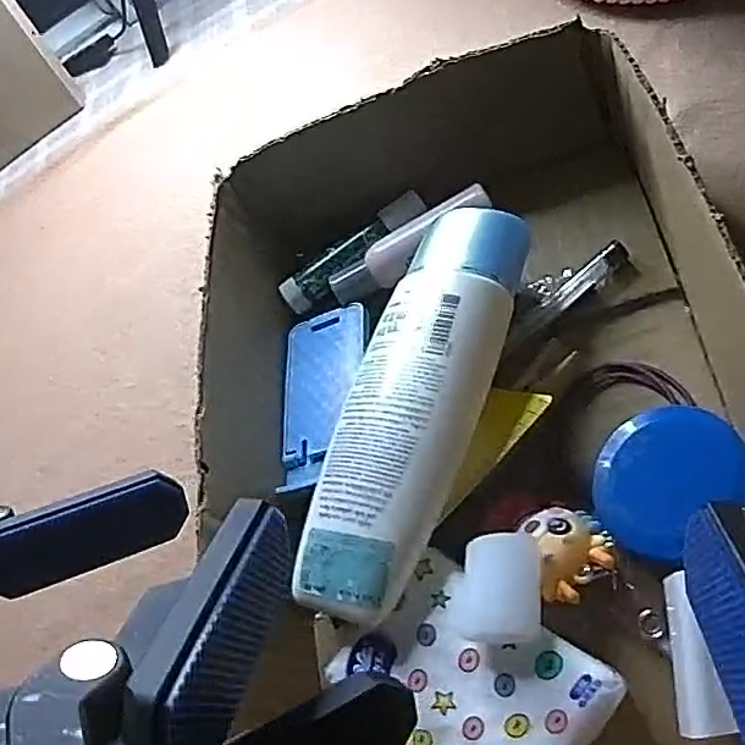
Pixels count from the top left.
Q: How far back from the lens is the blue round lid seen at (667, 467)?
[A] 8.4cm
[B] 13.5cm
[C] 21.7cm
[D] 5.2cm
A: C
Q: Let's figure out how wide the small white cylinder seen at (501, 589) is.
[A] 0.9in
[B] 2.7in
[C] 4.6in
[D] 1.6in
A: A
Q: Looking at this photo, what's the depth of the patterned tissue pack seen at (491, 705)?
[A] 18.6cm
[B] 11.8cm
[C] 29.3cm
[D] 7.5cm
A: A
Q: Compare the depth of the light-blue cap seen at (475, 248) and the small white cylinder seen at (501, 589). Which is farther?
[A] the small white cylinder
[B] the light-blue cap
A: B
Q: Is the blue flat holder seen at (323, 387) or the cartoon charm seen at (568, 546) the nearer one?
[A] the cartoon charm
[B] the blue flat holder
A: A
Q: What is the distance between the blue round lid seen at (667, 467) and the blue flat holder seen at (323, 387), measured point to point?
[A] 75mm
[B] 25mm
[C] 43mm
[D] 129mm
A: D
